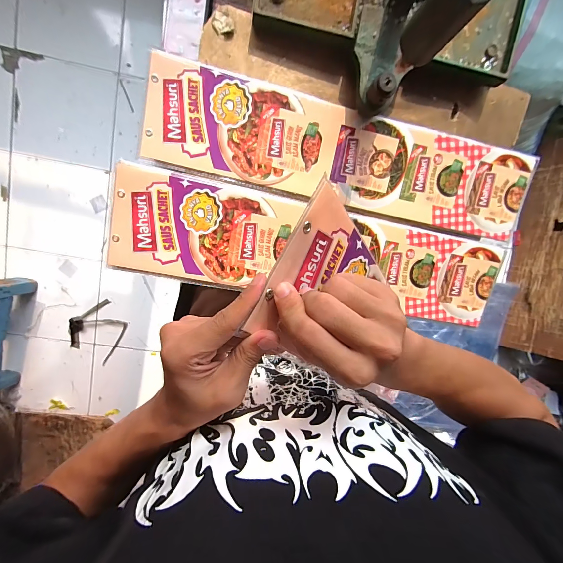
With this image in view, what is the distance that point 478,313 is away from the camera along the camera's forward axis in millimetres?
493

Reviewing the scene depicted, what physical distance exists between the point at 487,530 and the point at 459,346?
1244 mm

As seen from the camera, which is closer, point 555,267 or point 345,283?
point 345,283

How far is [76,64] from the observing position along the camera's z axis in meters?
1.042

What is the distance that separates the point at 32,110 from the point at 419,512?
1487 millimetres

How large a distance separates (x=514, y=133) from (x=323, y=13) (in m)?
0.342

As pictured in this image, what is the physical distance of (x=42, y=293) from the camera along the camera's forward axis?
1087mm

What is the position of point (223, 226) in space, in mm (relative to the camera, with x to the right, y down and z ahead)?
(-81, -74, 408)

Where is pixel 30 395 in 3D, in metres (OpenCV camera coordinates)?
(-1.005, 0.458, 1.117)

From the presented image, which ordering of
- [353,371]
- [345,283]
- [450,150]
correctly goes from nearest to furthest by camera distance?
[353,371] → [345,283] → [450,150]

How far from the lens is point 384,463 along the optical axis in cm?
20.5

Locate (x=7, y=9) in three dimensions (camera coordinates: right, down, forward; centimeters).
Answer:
(-93.8, -92.3, 103.3)

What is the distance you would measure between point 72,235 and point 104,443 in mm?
1091

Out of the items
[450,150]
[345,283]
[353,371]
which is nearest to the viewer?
[353,371]

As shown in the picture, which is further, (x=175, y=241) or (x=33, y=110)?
(x=33, y=110)

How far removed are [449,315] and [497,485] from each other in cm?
28.6

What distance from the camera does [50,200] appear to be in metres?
1.072

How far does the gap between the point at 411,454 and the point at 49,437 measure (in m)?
1.454

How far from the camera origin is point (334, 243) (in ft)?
0.848

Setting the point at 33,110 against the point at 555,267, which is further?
the point at 555,267

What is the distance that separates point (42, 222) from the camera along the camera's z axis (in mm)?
1079

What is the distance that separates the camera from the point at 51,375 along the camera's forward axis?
1.115 m

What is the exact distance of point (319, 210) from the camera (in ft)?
0.755
